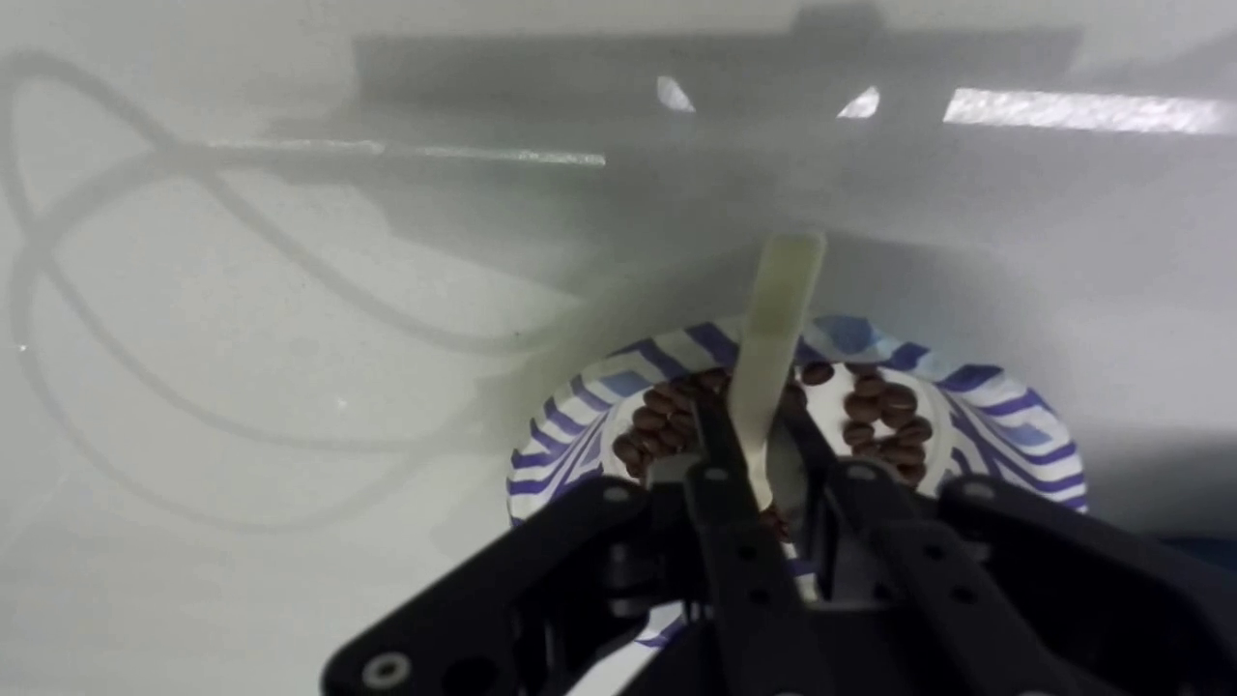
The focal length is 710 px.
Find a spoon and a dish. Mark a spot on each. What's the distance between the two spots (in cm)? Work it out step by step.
Spoon: at (785, 290), depth ≈ 14.4 cm
Dish: at (1009, 396), depth ≈ 16.0 cm
Offset across the image ≈ 5.9 cm
Depth offset = 16.0 - 14.4 = 1.6 cm
Total distance = sqrt(offset across the image^2 + depth offset^2) = sqrt(5.9^2 + 1.6^2) = 6.1 cm
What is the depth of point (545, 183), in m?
0.167
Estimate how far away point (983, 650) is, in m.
0.077
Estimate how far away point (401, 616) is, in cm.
9.2
